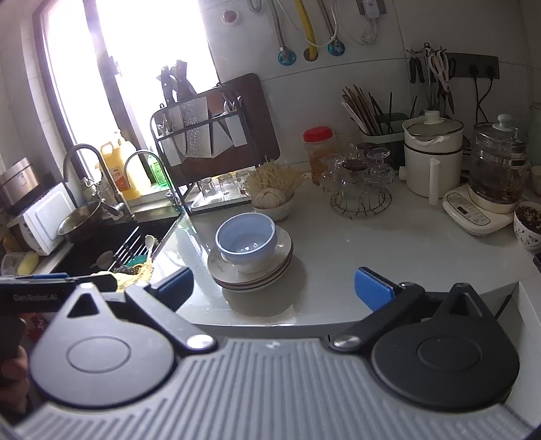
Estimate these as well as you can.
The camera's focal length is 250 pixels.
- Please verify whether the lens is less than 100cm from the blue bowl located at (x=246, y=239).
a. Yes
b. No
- a. Yes
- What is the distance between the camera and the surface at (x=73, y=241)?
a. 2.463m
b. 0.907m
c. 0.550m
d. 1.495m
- b. 0.907m
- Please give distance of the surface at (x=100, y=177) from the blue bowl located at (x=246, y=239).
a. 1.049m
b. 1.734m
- a. 1.049m
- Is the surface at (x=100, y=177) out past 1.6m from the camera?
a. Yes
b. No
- b. No
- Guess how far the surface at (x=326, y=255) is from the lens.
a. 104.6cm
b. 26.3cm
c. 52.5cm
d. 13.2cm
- c. 52.5cm
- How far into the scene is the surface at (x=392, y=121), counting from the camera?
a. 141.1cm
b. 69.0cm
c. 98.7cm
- b. 69.0cm
